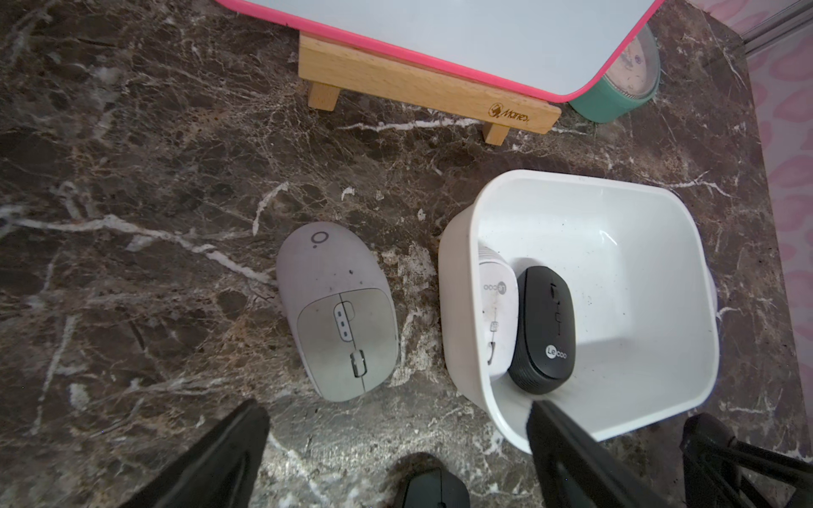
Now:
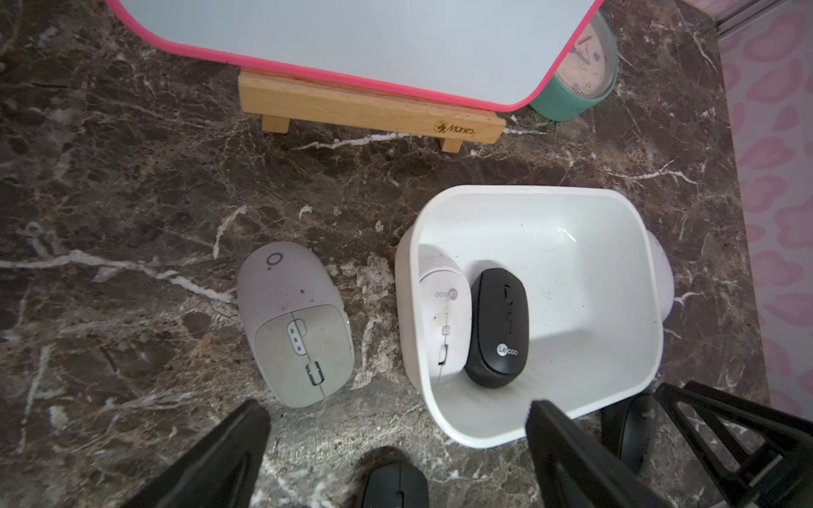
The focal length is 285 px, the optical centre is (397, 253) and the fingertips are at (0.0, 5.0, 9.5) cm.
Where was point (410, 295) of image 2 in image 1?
[467, 281]
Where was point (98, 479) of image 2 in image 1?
[117, 470]
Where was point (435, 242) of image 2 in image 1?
[478, 235]
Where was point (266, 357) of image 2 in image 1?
[309, 341]
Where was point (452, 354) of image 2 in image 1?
[498, 354]
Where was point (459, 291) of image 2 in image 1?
[508, 285]
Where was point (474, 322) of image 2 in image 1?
[521, 320]
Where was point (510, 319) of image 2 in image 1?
[558, 319]
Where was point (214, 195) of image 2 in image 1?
[257, 169]
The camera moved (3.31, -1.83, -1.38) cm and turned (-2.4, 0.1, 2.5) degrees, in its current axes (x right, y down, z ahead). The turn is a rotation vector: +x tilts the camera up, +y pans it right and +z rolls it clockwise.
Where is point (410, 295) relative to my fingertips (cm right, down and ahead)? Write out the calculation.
Match in image 1: (467, 281)
Lens distortion: small
Corrected for the turn = (467, 281) rotated by (2.4, -0.1, -2.5) degrees = (467, 266)
Disparity in x = 467 - 410 = 57 px
Pixels from centre = 467 - 397 = 70 px
Depth = (focal length * move right - pixels from centre * move ahead) / disparity = (285 * 3.31 - 70 * (-1.38)) / 57 = (943.35 - (-96.6)) / 57 = 1039.95 / 57 = 18.2 cm
Right of the camera: about 0.8 cm
Down from the camera: about 2.5 cm
Offset = (right, down, depth) - fingertips = (0.8, 2.5, 18.2) - (0.0, 5.0, 9.5) = (0.8, -2.5, 8.7) cm
Between the fingers? no
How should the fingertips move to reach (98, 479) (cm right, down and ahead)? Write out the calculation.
Match in image 1: (117, 470)
Lens distortion: small
Corrected for the turn = (117, 470) rotated by (2.4, -0.1, -2.5) degrees = (134, 464)
Disparity in x = 134 - 98 = 36 px
Pixels from centre = 134 - 397 = -263 px
Depth = (focal length * move right - pixels from centre * move ahead) / disparity = (285 * 3.31 - (-263) * (-1.38)) / 36 = (943.35 - 362.94) / 36 = 580.41 / 36 = 16.1 cm
Right of the camera: about -16.9 cm
Down from the camera: about 12.1 cm
Offset = (right, down, depth) - fingertips = (-16.9, 12.1, 16.1) - (0.0, 5.0, 9.5) = (-16.9, 7.1, 6.6) cm
Between the fingers? no
